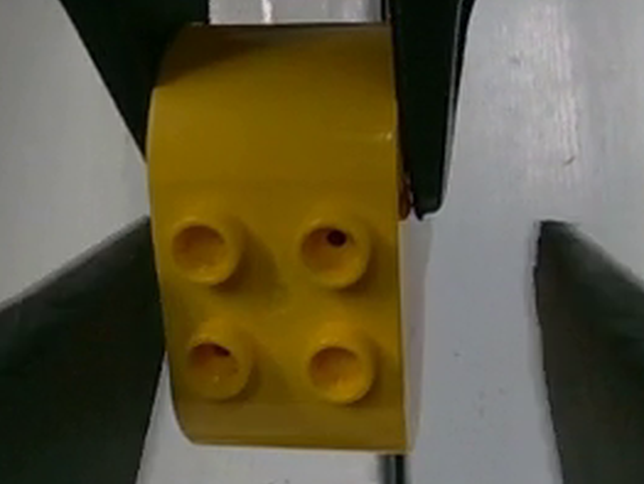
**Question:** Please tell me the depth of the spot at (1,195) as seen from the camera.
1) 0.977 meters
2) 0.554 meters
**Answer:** 2) 0.554 meters

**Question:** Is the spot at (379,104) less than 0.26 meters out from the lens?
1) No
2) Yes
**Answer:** 2) Yes

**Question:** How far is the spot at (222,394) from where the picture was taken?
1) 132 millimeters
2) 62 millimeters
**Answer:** 1) 132 millimeters

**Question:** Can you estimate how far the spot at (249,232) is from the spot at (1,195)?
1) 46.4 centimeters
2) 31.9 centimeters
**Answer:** 1) 46.4 centimeters

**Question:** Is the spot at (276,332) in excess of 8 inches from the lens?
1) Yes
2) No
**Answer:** 2) No

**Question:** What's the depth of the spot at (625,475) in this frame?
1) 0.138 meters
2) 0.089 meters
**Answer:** 2) 0.089 meters

